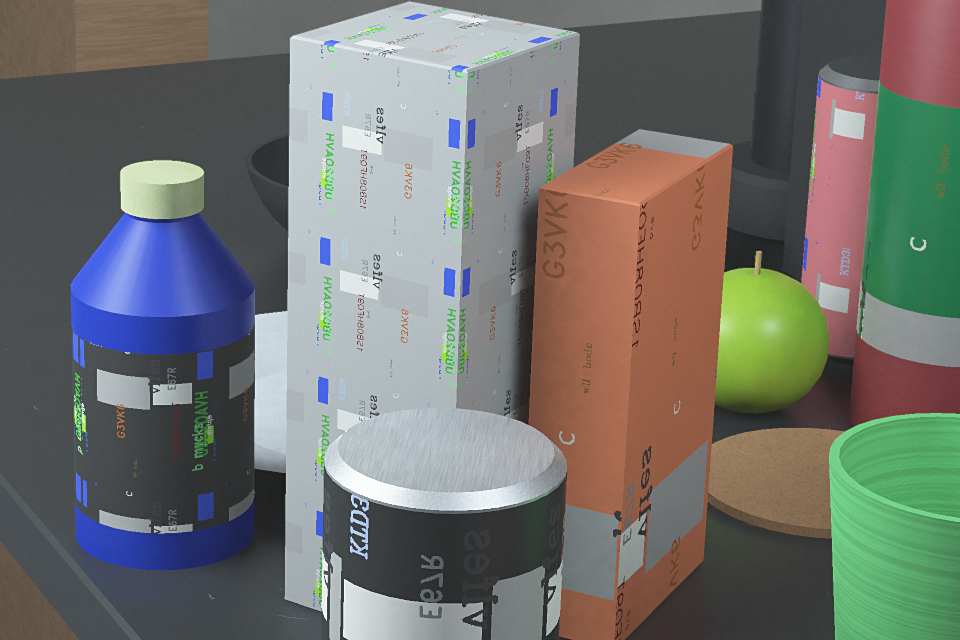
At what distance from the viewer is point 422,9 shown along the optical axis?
0.890 metres

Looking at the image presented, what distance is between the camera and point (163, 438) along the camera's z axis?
36.25 inches

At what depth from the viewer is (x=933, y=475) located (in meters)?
0.808

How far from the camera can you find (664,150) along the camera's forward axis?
0.894 meters

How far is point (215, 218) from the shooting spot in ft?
4.389

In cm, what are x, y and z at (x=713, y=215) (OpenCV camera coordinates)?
(8.3, -3.7, 90.1)

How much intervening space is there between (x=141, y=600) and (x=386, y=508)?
200 mm

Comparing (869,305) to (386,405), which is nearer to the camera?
(386,405)

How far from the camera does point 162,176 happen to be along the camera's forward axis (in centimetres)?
91.6

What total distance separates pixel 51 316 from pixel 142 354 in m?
0.291

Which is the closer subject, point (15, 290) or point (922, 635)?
point (922, 635)

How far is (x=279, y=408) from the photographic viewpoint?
3.546 feet

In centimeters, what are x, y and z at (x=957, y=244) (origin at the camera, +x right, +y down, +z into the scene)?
(19.4, -3.1, 103.7)

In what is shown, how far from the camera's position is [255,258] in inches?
50.34

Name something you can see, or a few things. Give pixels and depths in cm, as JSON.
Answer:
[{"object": "box", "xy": [630, 367], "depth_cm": 85.3}]

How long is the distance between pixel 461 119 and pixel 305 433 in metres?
0.139

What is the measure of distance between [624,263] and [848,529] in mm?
133

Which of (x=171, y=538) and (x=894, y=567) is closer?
(x=894, y=567)
